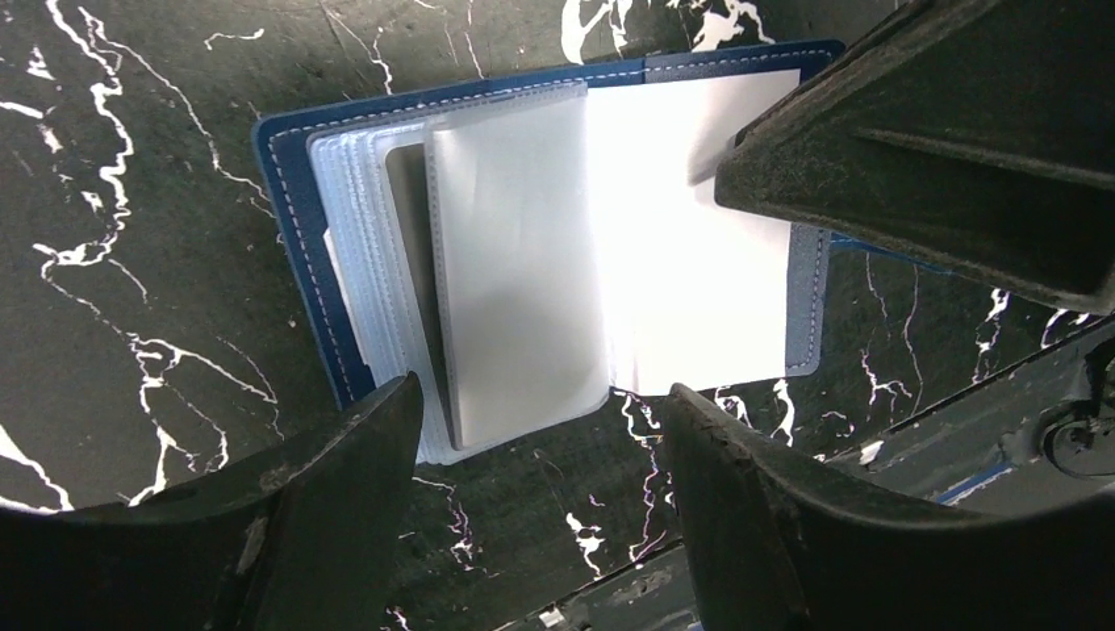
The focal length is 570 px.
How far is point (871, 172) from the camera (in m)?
0.120
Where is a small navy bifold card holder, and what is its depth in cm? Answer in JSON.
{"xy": [527, 266], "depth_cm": 14.5}
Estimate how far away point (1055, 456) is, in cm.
30.0
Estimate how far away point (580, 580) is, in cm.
24.4
